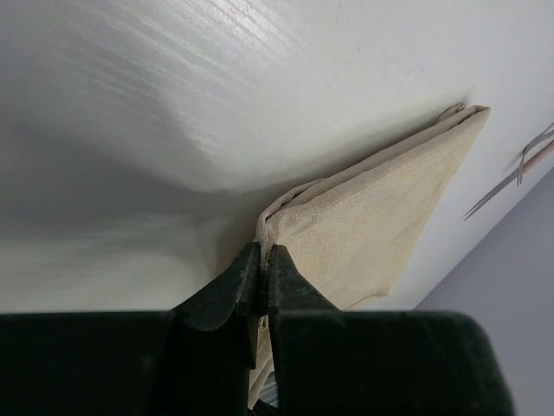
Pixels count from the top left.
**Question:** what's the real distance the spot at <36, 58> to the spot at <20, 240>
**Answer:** About 5.9 cm apart.

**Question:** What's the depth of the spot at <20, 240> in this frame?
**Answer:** 10.7 cm or so.

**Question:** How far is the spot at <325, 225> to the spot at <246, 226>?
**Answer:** Approximately 4.7 cm.

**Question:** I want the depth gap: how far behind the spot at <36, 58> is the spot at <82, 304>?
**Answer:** The spot at <82, 304> is 6.1 cm farther back.

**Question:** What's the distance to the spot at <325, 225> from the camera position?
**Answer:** I'd say 19.3 cm.

